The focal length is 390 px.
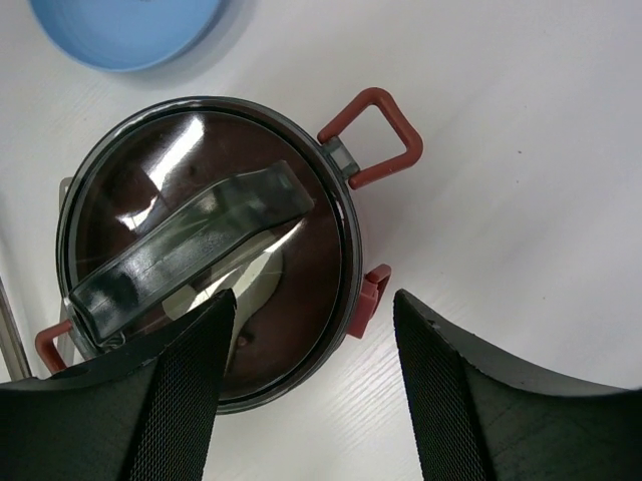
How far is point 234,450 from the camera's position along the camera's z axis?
36.5 centimetres

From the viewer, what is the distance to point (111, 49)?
362mm

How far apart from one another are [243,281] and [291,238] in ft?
0.093

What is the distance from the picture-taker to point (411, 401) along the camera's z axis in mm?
124

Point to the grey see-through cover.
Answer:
[201,251]

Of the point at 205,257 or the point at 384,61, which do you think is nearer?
the point at 205,257

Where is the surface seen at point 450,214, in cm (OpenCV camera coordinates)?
(10.8, -2.4, 32.7)

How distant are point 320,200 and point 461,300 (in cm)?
21.0

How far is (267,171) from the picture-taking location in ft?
0.505

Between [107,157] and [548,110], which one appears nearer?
[107,157]

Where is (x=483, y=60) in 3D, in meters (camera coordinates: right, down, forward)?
(0.132, -0.150, 0.317)

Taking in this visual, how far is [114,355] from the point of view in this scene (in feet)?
0.284

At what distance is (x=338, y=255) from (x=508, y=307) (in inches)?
8.63

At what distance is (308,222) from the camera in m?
0.170

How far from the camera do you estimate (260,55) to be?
1.135 ft

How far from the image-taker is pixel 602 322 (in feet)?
1.024

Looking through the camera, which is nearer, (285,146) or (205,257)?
(205,257)

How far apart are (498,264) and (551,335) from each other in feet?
0.236
